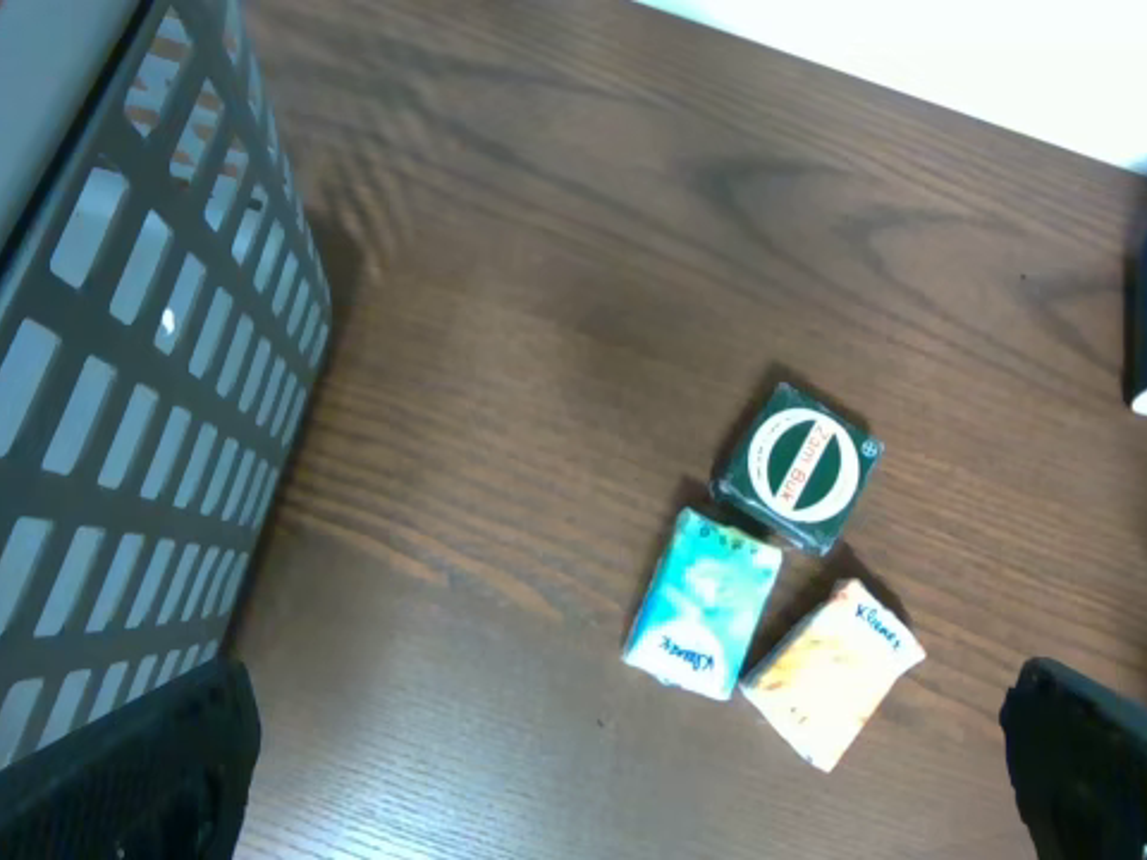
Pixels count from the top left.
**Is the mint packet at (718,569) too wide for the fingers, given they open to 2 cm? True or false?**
True

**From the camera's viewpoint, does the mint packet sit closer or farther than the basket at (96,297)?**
Farther

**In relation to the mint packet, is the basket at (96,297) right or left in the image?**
Left

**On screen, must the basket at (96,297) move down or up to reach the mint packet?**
Down

